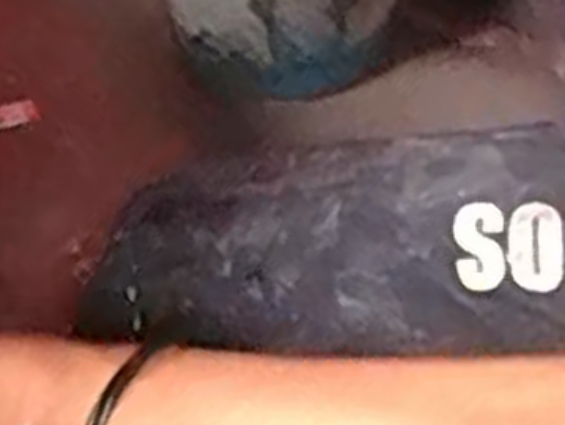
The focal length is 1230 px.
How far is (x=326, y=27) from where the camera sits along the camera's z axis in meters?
1.03

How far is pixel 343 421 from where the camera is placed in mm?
383

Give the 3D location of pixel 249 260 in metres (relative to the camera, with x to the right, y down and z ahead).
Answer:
(-0.013, 0.019, 0.496)

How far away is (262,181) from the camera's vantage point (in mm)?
521

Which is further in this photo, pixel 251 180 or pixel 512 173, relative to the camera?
pixel 251 180

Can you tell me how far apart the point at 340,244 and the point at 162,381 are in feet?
0.35

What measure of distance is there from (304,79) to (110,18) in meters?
0.59

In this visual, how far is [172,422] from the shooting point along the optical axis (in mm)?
392

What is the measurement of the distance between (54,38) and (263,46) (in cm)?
58.1

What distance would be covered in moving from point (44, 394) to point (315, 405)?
0.09 metres

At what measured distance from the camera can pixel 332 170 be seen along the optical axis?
1.671 ft

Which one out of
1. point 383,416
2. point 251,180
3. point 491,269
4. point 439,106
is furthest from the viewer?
point 439,106

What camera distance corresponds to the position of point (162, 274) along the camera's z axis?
1.701 ft

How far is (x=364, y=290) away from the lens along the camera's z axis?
1.541ft

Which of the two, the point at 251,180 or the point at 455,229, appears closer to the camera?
the point at 455,229

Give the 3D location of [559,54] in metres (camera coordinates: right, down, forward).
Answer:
(0.249, -0.142, 1.099)

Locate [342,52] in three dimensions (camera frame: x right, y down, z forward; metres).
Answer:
(0.051, -0.137, 1.050)

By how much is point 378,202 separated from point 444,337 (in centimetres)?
6.3

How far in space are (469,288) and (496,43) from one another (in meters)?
0.69

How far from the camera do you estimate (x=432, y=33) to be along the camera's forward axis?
43.79 inches

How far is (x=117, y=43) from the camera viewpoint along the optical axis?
1570 mm

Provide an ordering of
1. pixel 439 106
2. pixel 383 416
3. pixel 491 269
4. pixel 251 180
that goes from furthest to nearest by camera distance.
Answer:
pixel 439 106
pixel 251 180
pixel 491 269
pixel 383 416

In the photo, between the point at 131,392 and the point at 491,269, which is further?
the point at 491,269
